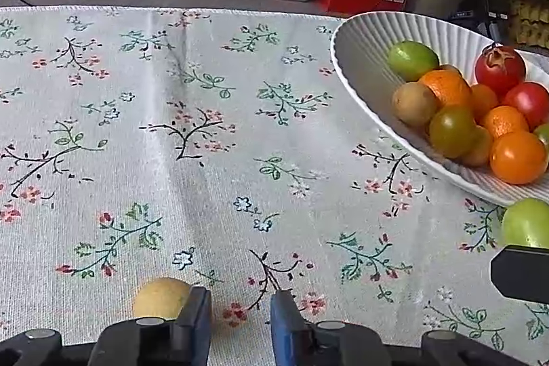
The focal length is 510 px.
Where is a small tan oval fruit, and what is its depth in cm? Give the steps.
Location: (414, 104)
Endpoints: (395, 90), (432, 117)
Span in pixels = √((432 − 395)² + (117 − 90)²) = 46 px
Actual span ≈ 2.6 cm
Distance = focal length × actual span ÷ span in pixels = 510 × 2.6 ÷ 46 = 28.8 cm
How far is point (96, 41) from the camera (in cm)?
33.4
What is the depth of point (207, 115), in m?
0.293
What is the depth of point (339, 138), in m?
0.296
